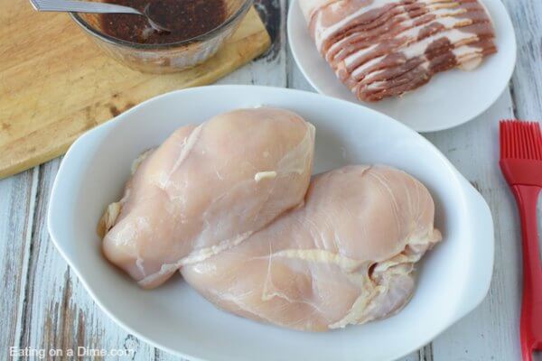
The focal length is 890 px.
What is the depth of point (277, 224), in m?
0.618
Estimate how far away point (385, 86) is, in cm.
71.7
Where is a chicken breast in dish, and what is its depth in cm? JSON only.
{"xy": [329, 254], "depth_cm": 60.5}
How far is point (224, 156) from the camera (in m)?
0.602
